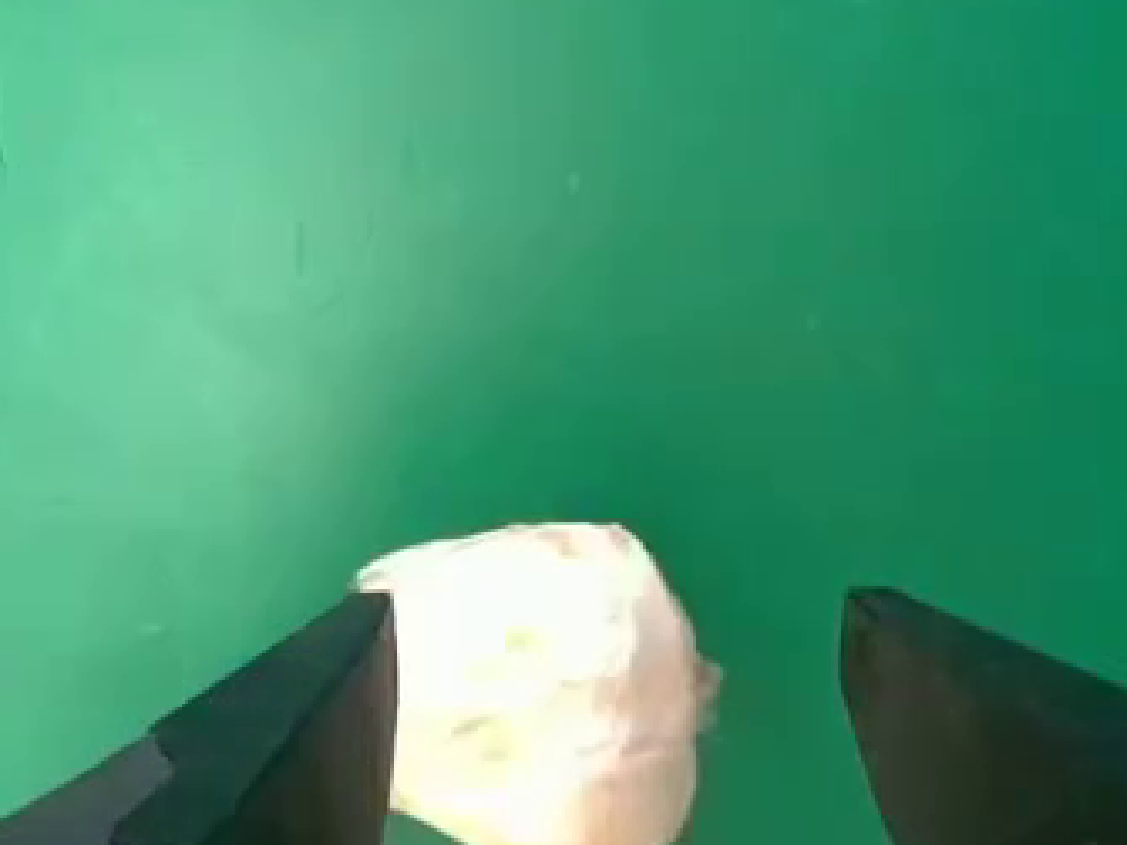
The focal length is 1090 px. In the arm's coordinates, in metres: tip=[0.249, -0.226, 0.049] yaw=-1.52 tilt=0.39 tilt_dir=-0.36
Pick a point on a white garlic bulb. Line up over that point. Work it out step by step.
White garlic bulb: pixel (533, 701)
Where the gripper would land: (590, 635)
Offset right in the picture ≈ -0.006 m
Offset up in the picture ≈ -0.008 m
Picture right, in the arm's axes = (cos(yaw), sin(yaw)) = (cos(-1.52), sin(-1.52)) = (0.051, -0.999)
Picture up, in the arm's axes = (-sin(yaw), cos(yaw)) = (0.999, 0.051)
Move = offset right * picture right + offset up * picture up = -0.006 * (0.051, -0.999) + (-0.008) * (0.999, 0.051) = (-0.008, 0.006) m
Target = tip + move = (0.249, -0.226) + (-0.008, 0.006) = (0.241, -0.220) m
Distance to move = sqrt((-0.008)^2 + 0.006^2) = 0.010 m
Already lined up (within 0.02 m)? 0.010 < 0.02, so yes
